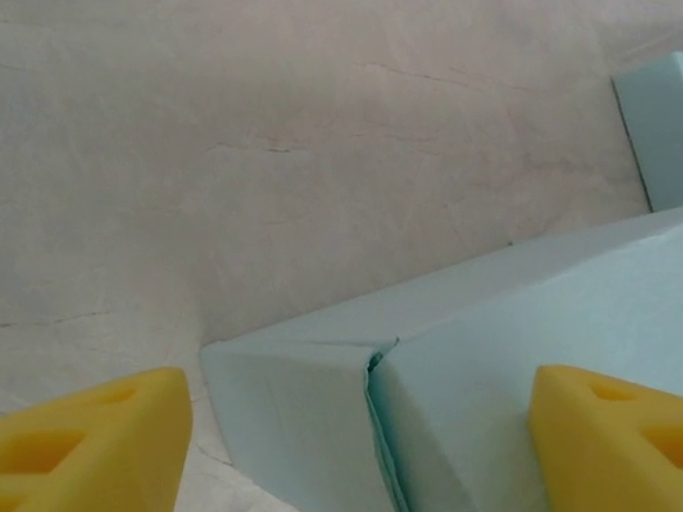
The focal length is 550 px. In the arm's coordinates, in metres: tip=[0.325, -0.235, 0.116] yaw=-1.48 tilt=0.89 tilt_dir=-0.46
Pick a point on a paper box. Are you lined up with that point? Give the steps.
Paper box: pixel (572, 328)
Spot straight below the gripper: (359, 396)
Offset right in the image ≈ 0.046 m
Offset up in the image ≈ 0.011 m
Image right, in the arm's axes = (cos(yaw), sin(yaw)) = (cos(-1.48), sin(-1.48)) = (0.091, -0.996)
Image up, in the arm's axes = (-sin(yaw), cos(yaw)) = (0.996, 0.091)
Move = offset right × image right + offset up × image up = 0.046 × (0.091, -0.996) + 0.011 × (0.996, 0.091) = (0.015, -0.045) m
Target = tip + move = (0.325, -0.235) + (0.015, -0.045) = (0.340, -0.280) m
Distance to move = √(0.015² + (-0.045)²) = 0.047 m
Lined up (within 0.02 m)? 0.047 ≥ 0.02, so no
